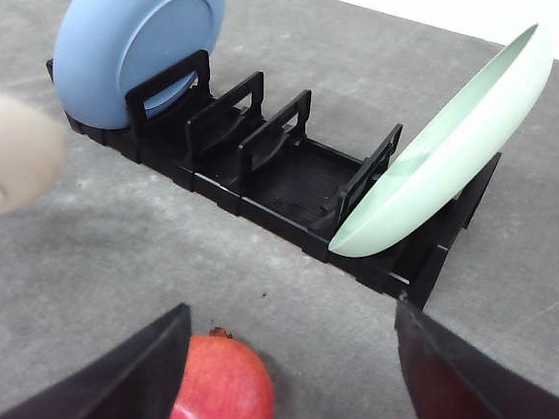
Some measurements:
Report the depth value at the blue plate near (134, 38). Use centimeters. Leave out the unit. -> 35.0
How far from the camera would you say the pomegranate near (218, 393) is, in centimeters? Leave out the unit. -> 21.9
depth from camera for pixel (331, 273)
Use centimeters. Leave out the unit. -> 35.4
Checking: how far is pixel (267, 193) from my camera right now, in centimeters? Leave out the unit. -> 40.9
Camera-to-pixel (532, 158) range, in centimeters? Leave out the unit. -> 45.3
